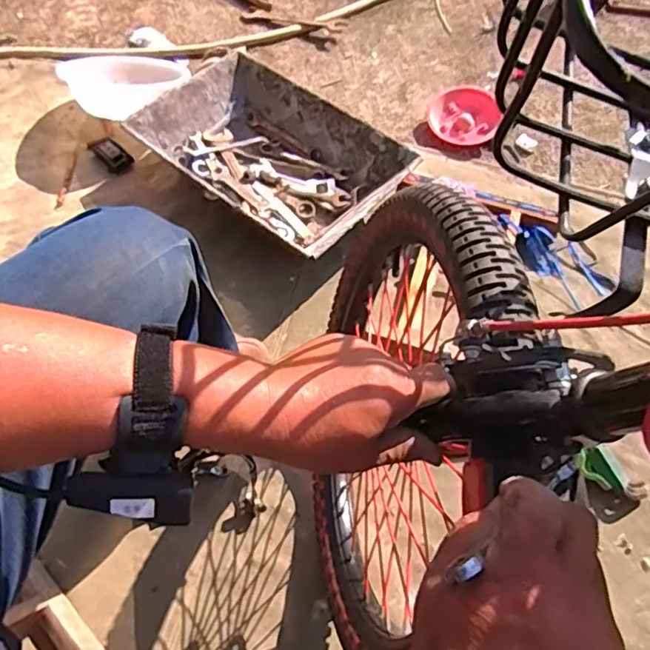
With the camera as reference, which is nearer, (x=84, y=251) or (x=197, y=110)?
(x=84, y=251)

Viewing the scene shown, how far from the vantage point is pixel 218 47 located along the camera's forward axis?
1282 mm

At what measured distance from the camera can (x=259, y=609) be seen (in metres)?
0.733

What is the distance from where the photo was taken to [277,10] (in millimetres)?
1399

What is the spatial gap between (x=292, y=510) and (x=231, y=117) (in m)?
0.799

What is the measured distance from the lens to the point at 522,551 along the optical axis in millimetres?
247

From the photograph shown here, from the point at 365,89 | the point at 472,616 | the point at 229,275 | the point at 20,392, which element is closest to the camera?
the point at 472,616

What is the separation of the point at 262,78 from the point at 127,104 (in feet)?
0.885

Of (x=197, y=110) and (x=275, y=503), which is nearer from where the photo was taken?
(x=275, y=503)

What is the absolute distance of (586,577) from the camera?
0.253 metres

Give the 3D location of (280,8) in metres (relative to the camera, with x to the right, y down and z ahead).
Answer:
(-0.112, -0.789, 1.404)

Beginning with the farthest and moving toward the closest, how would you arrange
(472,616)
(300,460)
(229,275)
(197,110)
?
(197,110) → (229,275) → (300,460) → (472,616)

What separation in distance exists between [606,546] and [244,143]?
0.936 metres

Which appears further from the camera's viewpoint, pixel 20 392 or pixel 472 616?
pixel 20 392

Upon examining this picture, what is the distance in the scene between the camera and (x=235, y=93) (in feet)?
3.803

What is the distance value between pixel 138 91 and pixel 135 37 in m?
0.367

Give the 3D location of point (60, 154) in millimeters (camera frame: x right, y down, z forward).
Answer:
(-537, -346, 1142)

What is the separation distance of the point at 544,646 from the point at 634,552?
0.674m

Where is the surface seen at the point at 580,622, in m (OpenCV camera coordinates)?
(0.109, 0.127, 0.241)

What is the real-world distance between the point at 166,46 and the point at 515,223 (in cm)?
91.4

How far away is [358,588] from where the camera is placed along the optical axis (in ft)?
2.099

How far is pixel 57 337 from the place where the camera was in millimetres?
298

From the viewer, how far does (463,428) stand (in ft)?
1.170
